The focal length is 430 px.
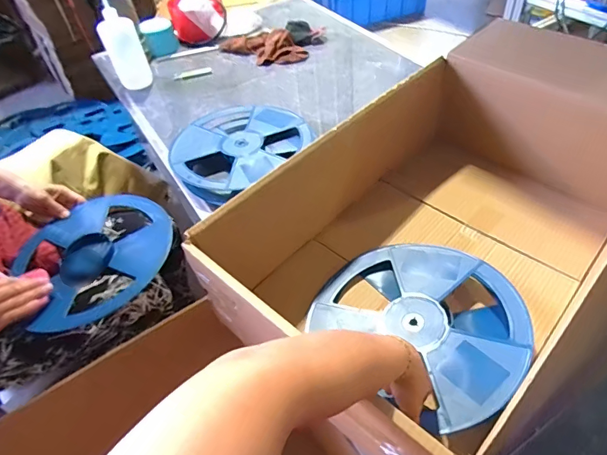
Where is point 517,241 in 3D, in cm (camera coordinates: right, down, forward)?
(38.7, 2.5, 74.8)

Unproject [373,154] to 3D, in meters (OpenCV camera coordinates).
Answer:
(0.137, -0.143, 0.835)

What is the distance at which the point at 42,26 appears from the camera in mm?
2031

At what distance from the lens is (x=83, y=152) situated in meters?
1.297

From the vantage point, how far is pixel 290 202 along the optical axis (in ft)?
2.387

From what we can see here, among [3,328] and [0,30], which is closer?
[0,30]

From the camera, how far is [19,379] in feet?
2.785

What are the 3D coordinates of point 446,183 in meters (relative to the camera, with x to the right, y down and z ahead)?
(0.299, -0.093, 0.877)

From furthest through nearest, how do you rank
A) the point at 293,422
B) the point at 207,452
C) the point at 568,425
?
the point at 568,425 → the point at 293,422 → the point at 207,452

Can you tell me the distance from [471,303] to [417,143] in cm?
37.1

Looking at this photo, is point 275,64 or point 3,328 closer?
point 3,328

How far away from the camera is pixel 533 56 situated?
79.3 centimetres

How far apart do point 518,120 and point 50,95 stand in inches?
82.91

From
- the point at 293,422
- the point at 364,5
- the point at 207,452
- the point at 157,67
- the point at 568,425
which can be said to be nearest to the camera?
the point at 207,452

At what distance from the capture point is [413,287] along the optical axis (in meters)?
0.685

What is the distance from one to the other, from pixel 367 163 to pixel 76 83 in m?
1.798

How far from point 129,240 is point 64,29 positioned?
63.66 inches

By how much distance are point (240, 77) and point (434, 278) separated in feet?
2.970

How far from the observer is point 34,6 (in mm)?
1882

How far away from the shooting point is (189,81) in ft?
4.328

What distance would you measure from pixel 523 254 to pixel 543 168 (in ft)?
0.758

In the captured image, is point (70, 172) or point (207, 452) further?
point (70, 172)

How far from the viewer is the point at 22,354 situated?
31.67 inches
